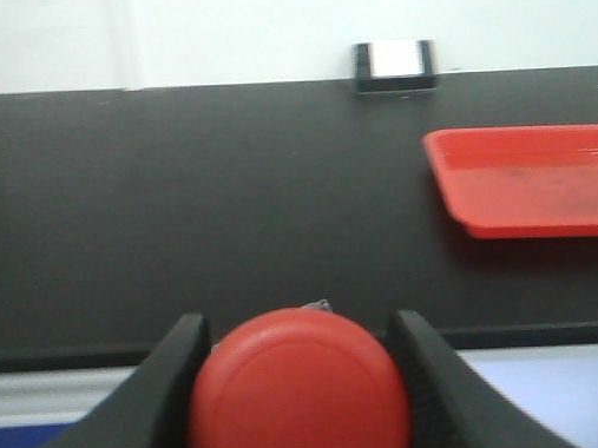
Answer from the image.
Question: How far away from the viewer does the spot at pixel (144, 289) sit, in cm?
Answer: 59.8

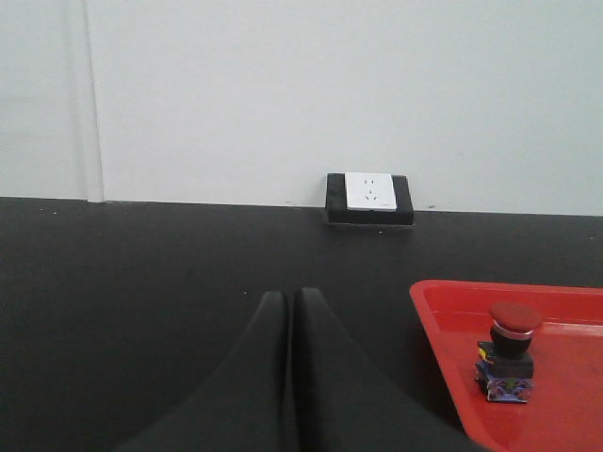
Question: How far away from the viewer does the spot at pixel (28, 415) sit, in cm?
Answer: 35.6

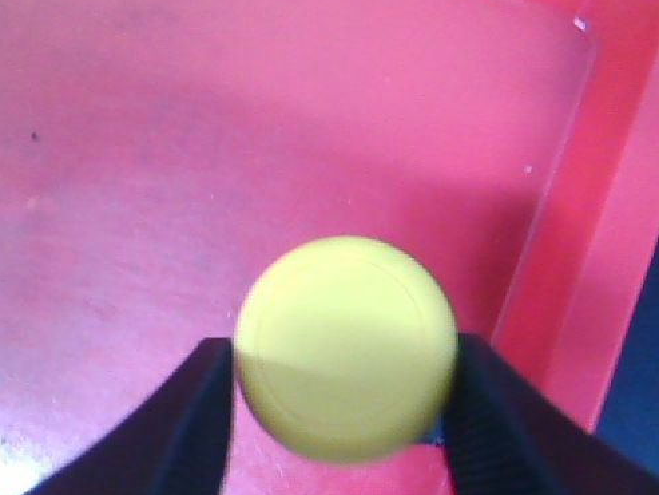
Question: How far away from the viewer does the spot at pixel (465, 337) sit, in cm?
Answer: 11.9

